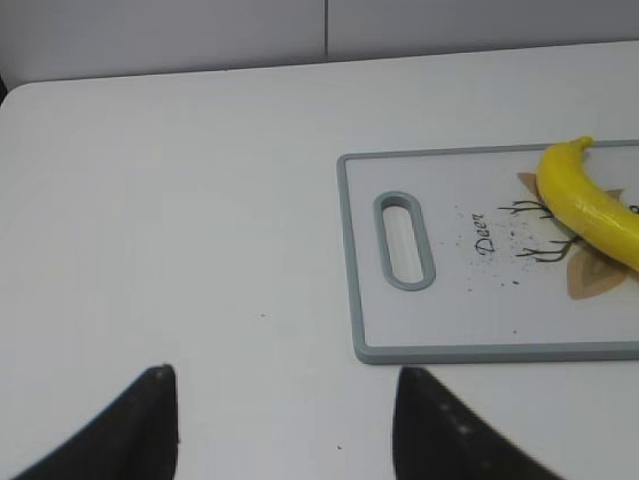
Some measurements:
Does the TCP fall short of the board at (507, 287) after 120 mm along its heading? Yes
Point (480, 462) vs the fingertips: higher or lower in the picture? Lower
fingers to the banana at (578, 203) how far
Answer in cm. 39.7 cm
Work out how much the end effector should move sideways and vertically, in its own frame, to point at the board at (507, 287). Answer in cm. Right: 17.0 cm; down: 9.5 cm
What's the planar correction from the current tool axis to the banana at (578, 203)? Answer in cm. Right: 22.8 cm; down: 4.0 cm
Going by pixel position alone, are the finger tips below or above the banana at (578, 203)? Below
